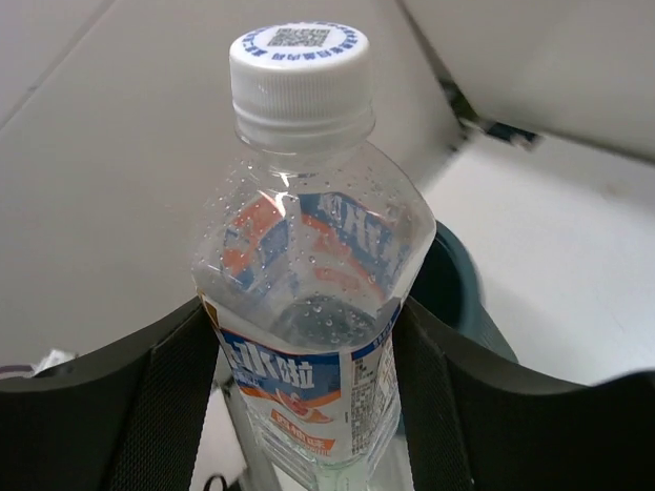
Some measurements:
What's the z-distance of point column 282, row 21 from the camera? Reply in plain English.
Approximately 584 mm.
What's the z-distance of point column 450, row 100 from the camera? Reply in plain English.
Approximately 785 mm.
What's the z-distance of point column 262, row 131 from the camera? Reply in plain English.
Approximately 101 mm.
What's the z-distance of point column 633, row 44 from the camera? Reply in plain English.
Approximately 410 mm.
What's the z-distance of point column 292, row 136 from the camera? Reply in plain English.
Approximately 100 mm.
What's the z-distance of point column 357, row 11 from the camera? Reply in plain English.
Approximately 623 mm.
